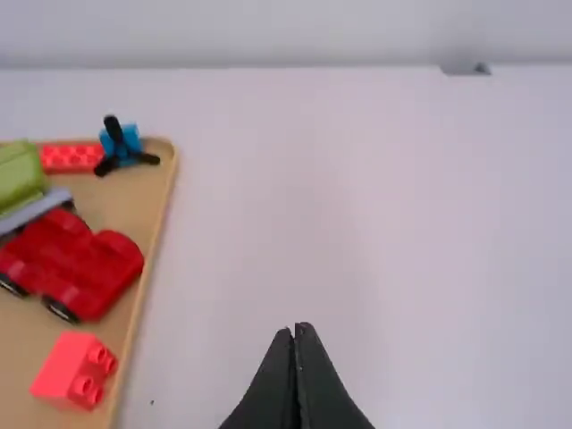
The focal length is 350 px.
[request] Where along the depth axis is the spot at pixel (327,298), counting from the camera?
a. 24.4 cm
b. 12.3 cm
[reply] a
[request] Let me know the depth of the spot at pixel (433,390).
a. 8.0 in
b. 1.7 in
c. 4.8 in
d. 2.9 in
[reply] a
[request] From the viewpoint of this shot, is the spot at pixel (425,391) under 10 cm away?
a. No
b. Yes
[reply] a
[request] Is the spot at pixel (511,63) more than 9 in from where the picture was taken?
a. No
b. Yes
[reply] b
